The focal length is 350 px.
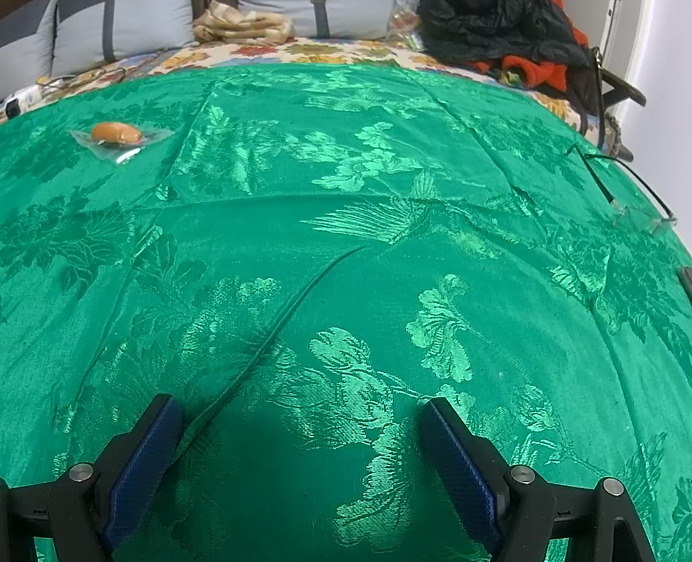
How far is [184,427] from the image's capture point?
0.346ft

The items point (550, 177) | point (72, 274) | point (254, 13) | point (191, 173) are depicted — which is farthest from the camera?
point (254, 13)

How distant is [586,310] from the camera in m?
0.166

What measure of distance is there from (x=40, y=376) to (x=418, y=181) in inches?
9.42

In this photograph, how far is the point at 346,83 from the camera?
36.5 cm

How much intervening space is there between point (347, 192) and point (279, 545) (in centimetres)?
17.9

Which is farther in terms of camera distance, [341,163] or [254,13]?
[254,13]

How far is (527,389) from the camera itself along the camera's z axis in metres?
0.131

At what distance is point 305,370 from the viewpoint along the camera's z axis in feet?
0.415

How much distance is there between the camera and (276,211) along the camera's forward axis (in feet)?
0.612

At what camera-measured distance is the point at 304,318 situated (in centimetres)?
14.2

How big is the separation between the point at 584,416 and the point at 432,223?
128mm

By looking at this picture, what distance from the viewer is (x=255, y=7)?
2.768 feet

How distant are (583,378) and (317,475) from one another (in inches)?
5.10

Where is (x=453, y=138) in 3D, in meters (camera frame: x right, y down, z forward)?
(0.096, -0.124, 0.283)

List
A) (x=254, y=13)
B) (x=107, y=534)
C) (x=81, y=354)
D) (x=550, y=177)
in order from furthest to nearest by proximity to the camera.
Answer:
(x=254, y=13), (x=550, y=177), (x=81, y=354), (x=107, y=534)

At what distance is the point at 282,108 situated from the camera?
0.970 feet

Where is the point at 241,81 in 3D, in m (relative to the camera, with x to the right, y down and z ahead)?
(-0.114, -0.237, 0.354)

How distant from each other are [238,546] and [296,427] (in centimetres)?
4.6

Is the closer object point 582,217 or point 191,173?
point 191,173

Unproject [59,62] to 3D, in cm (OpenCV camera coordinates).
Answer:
(-97.4, -82.8, 75.9)
